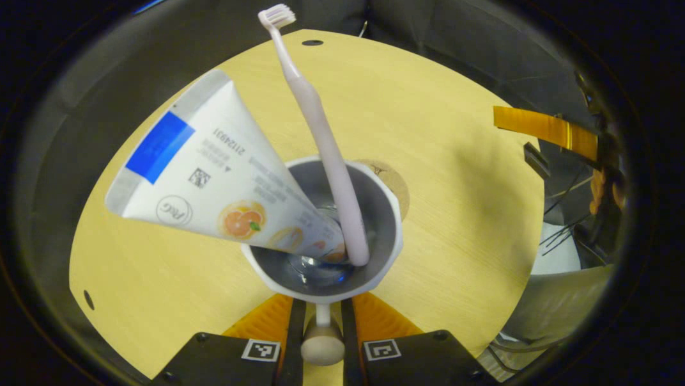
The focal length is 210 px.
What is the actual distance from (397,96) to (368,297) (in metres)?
0.298

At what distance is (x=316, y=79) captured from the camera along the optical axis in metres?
0.288

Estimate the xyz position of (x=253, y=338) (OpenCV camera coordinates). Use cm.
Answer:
(-3.9, 7.6, 6.4)

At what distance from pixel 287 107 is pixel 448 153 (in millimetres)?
228

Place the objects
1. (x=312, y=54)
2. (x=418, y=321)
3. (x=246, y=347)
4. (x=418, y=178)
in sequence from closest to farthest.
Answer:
(x=246, y=347) → (x=418, y=321) → (x=418, y=178) → (x=312, y=54)

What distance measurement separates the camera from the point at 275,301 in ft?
0.338

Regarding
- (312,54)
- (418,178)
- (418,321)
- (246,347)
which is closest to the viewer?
(246,347)

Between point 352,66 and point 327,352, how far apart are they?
0.417m

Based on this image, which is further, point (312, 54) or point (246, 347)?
point (312, 54)

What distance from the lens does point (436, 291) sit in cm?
17.1

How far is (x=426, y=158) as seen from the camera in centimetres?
22.9

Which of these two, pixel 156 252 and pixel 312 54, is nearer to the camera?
pixel 156 252

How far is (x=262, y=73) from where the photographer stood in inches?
11.82

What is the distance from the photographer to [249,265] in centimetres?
17.1

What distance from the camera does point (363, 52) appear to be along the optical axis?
342 millimetres

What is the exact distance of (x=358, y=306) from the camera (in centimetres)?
10.0

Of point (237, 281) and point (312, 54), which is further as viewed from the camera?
point (312, 54)

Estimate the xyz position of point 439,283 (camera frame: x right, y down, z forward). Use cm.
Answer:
(10.3, 10.3, 17.5)

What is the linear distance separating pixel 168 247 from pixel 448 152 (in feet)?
1.221

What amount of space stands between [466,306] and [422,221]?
129mm

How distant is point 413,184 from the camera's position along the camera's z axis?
0.216 meters

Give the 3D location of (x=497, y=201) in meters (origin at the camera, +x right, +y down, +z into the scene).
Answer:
(0.210, 0.009, 0.218)

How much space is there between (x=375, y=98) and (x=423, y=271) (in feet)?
0.851
